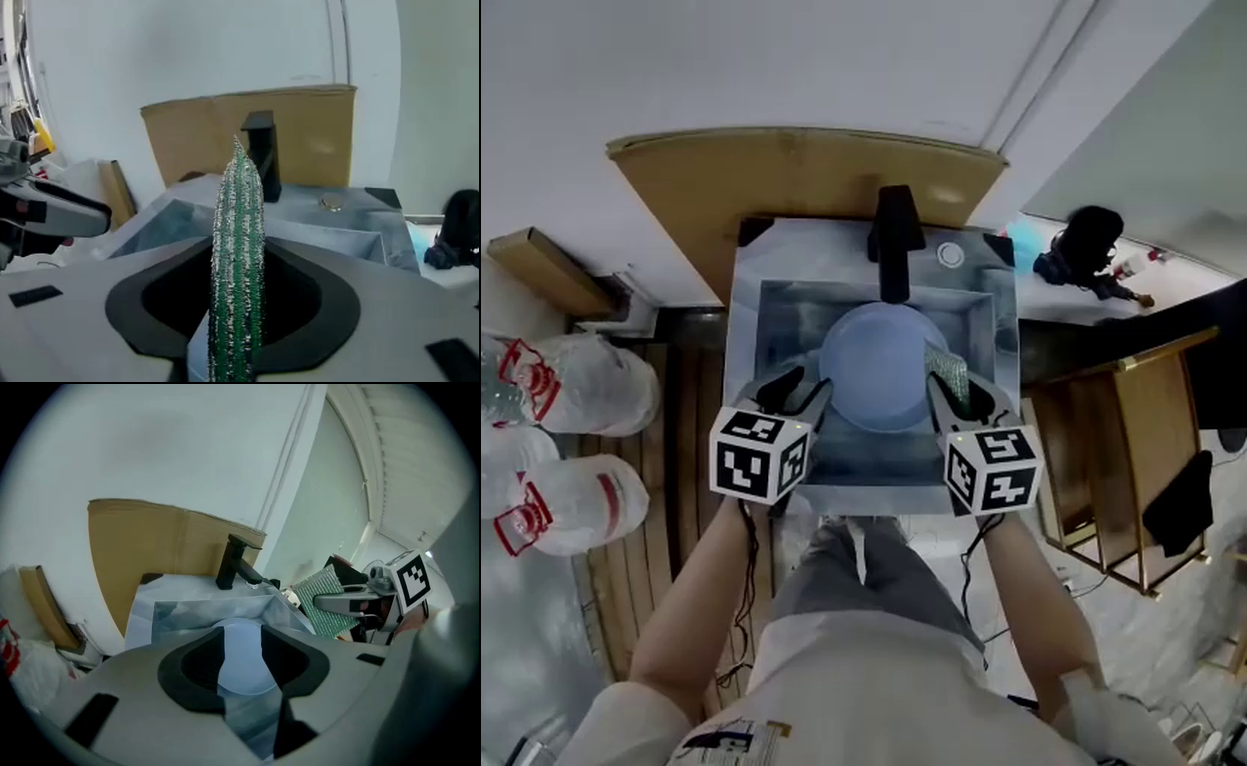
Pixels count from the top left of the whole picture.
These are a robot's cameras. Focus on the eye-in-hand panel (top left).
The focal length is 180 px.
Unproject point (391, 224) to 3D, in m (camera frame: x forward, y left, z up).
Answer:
(0.256, -0.242, -0.068)

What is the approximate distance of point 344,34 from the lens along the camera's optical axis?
22.9 cm

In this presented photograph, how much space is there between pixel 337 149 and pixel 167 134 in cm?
47.7

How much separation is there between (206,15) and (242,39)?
121 millimetres

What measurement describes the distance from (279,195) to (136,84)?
1.872 feet

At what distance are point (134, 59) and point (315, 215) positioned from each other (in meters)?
0.68

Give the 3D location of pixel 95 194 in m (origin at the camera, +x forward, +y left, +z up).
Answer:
(0.901, 0.802, -0.059)

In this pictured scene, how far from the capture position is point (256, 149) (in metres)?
0.31

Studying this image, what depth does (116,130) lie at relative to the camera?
2.221 ft

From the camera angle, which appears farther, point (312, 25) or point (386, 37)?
point (312, 25)

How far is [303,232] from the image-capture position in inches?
12.69

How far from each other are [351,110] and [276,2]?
0.27 m

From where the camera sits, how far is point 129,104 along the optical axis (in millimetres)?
563

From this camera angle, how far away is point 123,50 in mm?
444

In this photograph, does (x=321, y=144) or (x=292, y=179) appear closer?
(x=321, y=144)

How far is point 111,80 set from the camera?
1.771 ft

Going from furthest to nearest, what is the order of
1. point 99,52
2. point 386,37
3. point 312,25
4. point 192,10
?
point 99,52, point 192,10, point 312,25, point 386,37

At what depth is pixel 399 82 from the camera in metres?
0.23

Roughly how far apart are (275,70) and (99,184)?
1072mm

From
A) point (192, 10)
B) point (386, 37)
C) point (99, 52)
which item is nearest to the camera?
point (386, 37)

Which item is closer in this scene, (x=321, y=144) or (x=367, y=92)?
(x=367, y=92)

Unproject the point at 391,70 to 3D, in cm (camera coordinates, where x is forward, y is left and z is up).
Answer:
(22.6, -27.9, 19.9)

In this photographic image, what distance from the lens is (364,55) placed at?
22.9 cm
